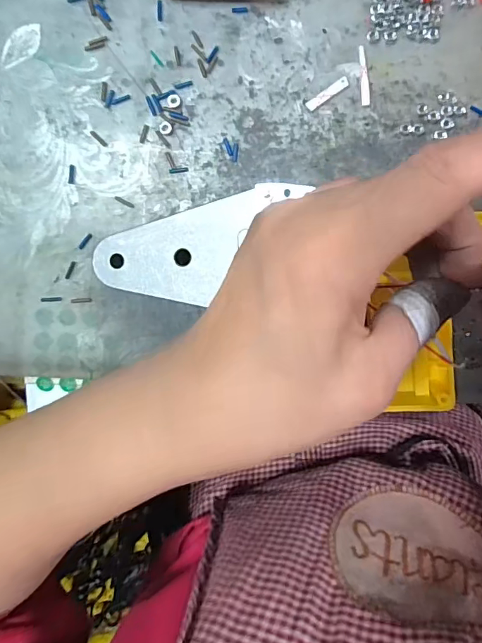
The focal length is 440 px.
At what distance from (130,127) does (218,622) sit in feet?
0.80

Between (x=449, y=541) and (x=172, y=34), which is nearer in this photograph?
(x=172, y=34)

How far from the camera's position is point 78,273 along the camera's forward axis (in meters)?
0.26

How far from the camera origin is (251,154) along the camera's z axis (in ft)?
0.79

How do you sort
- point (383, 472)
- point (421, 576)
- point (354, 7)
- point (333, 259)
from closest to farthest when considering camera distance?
point (333, 259), point (354, 7), point (421, 576), point (383, 472)

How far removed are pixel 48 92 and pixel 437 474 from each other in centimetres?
32.4

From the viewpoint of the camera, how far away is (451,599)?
8.78 inches

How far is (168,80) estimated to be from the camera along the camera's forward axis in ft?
0.77

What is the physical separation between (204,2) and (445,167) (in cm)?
20.3

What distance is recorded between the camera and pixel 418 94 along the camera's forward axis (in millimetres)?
223

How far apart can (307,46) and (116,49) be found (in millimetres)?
106

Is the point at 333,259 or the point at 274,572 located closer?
the point at 333,259

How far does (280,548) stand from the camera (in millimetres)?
252

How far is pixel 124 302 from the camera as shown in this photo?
0.26 meters

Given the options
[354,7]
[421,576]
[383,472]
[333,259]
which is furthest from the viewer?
[383,472]

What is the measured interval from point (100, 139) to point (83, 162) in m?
0.02

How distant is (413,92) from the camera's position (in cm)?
22.3

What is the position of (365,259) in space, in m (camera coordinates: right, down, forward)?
(0.032, -0.017, 0.109)

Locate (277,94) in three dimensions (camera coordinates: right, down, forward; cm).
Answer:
(2.1, -12.9, 23.1)

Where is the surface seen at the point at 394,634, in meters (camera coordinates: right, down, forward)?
(0.070, 0.134, 0.212)

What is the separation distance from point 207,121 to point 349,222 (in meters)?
0.16

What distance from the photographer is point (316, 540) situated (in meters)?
0.26
